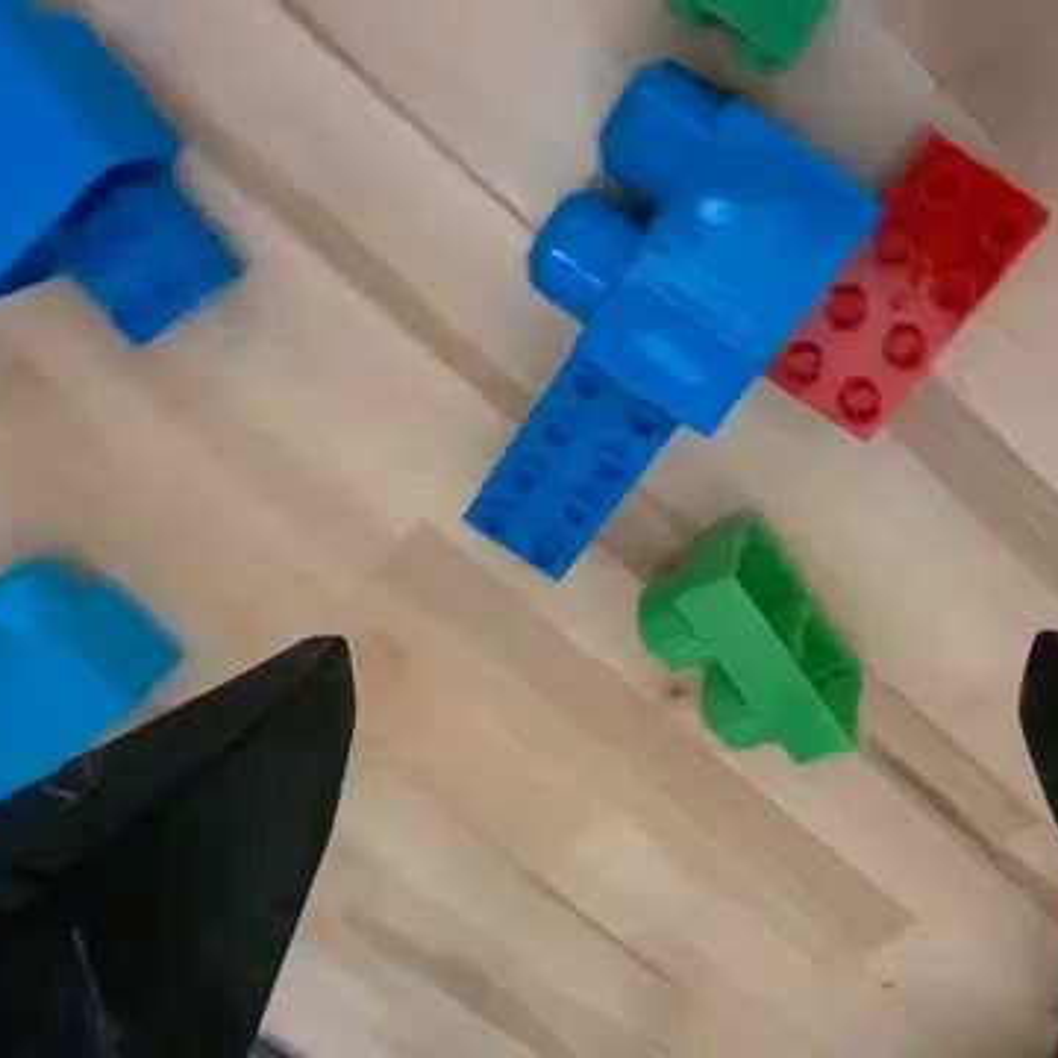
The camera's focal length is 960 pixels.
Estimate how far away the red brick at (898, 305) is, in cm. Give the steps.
Real span: about 6.1 cm
Edges: (827, 412), (990, 168)
Apparent span = sqrt((990 - 827)^2 + (412 - 168)^2) = 293 px
Distance from the camera = focal length * real span / apparent span = 960 * 6.1 / 293 = 20.0 cm
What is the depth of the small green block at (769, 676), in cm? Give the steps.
Real span: about 6.7 cm
Edges: (683, 550), (824, 756)
Apparent span = sqrt((824 - 683)^2 + (756 - 550)^2) = 250 px
Distance from the camera = focal length * real span / apparent span = 960 * 6.7 / 250 = 25.7 cm
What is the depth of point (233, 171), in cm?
24.4
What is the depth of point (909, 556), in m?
0.26
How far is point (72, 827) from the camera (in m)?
0.06
